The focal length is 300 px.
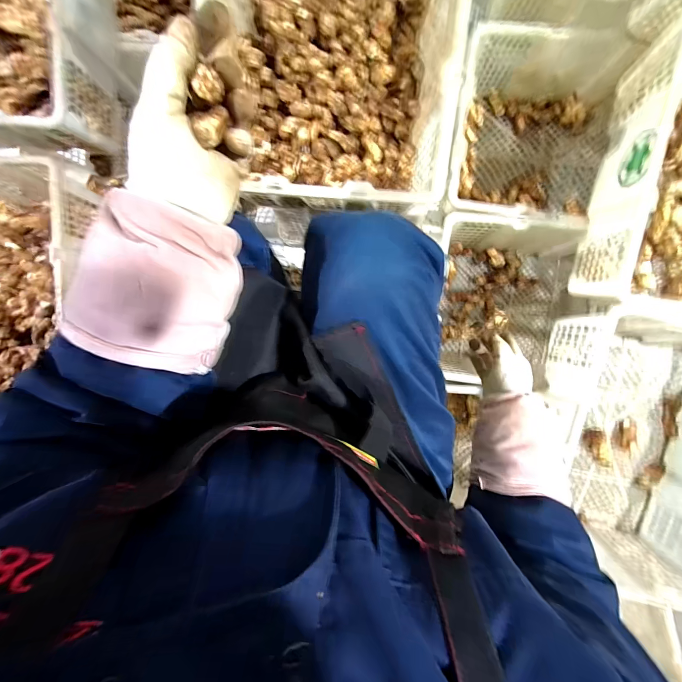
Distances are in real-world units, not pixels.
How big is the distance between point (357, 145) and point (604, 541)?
0.922 m

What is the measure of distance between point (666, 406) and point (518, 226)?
1.620ft

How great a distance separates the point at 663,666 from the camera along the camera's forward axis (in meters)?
0.793

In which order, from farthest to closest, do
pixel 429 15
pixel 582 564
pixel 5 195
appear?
pixel 5 195 → pixel 429 15 → pixel 582 564

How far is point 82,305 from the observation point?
217mm

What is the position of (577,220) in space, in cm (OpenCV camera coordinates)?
(49.1, -25.1, 62.8)

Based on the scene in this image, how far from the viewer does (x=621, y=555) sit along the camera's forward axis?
0.609 m

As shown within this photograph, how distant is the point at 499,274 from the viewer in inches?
30.06

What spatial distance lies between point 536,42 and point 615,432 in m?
0.815

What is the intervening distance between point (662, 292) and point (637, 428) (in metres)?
0.289

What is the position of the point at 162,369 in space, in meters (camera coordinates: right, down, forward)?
(-0.146, 0.023, 0.246)

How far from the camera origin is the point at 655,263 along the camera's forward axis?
63.2 cm

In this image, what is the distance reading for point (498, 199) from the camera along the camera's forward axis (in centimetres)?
75.1

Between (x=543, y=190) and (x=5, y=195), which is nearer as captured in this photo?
(x=5, y=195)

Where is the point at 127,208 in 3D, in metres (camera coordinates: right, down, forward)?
(-0.151, -0.093, 0.213)

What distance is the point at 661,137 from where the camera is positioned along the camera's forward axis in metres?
0.452

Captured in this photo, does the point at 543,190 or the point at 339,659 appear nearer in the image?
the point at 339,659

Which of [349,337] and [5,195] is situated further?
[5,195]

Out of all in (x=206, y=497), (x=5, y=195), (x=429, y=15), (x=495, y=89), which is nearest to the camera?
(x=206, y=497)

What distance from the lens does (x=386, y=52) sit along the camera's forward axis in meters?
0.499

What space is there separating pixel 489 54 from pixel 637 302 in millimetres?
605

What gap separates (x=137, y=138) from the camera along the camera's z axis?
0.212 m

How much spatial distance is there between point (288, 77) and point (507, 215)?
485 mm
